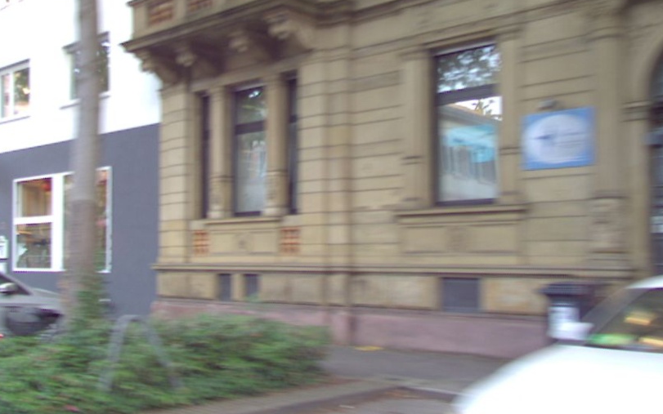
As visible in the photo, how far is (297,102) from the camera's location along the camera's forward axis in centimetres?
1415

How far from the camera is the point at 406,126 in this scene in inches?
469

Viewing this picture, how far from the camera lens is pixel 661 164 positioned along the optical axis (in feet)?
32.2

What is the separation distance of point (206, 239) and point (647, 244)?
7.70 meters

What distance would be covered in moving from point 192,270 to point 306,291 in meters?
2.82

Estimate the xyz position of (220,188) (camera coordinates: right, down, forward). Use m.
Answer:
(-1.99, -0.31, 14.33)

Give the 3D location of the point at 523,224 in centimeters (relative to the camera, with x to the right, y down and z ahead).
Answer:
(244, 24, 1066)

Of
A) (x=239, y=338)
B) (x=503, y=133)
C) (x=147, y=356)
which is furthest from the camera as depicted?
(x=503, y=133)

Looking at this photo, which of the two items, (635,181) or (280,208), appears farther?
(280,208)

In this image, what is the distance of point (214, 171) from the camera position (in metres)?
14.5

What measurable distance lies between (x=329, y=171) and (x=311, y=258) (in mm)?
1346

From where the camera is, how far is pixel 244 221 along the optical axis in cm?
1374

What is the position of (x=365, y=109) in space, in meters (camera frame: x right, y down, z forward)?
(0.49, -1.43, 12.46)

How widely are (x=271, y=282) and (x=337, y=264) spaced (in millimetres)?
1383

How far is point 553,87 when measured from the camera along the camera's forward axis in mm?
10530

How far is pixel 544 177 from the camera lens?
1053cm

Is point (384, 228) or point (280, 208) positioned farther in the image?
point (280, 208)

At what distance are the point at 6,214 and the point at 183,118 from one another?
7333mm

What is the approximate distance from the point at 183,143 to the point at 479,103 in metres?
5.66

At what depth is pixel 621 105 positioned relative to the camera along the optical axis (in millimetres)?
9698

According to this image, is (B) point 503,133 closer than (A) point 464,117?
Yes

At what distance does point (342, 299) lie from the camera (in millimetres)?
12315

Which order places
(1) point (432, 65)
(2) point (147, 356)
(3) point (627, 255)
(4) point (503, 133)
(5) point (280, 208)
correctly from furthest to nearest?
1. (5) point (280, 208)
2. (1) point (432, 65)
3. (4) point (503, 133)
4. (3) point (627, 255)
5. (2) point (147, 356)
